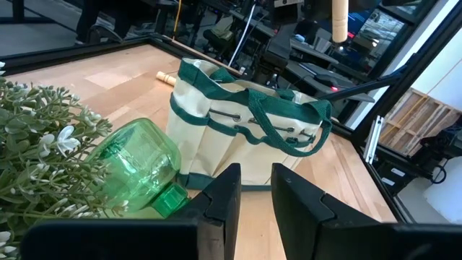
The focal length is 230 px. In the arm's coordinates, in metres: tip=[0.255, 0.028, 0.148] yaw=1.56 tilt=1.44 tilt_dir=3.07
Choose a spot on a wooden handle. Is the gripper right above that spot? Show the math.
Wooden handle: at (341, 16)
Where the gripper would land: below the image
Offset right in the image ≈ 0.083 m
Offset up in the image ≈ 0.224 m
Image right, in the arm's axes = (cos(yaw), sin(yaw)) = (cos(1.56), sin(1.56)) = (0.011, 1.000)
Image up, in the arm's axes = (-sin(yaw), cos(yaw)) = (-1.000, 0.011)
Move = offset right · image right + offset up · image up = 0.083 · (0.011, 1.000) + 0.224 · (-1.000, 0.011) = (-0.223, 0.085) m
Target = tip + move = (0.255, 0.028) + (-0.223, 0.085) = (0.032, 0.113) m
Distance to move = √((-0.223)² + 0.085²) = 0.239 m
Lined up (within 0.02 m)? 0.239 ≥ 0.02, so no
